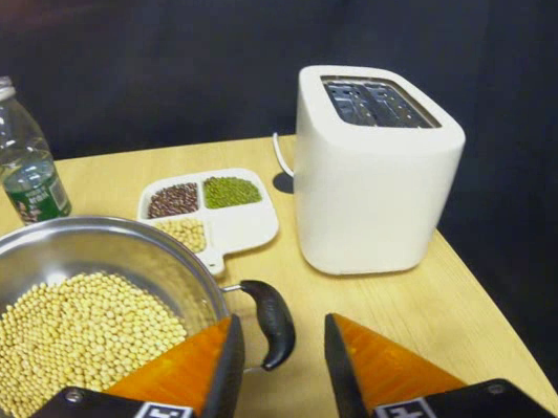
Given the white toaster at column 377, row 182 and the point at column 138, row 123, return the one closer to the camera.
the white toaster at column 377, row 182
Could you tell me how far apart the point at column 377, row 84 and the white toaster at column 377, row 182 really are, in centimeters?
16.3 cm
In the actual world, the point at column 254, row 339 is how far from the point at column 444, row 299, in centimeters?
18.0 cm
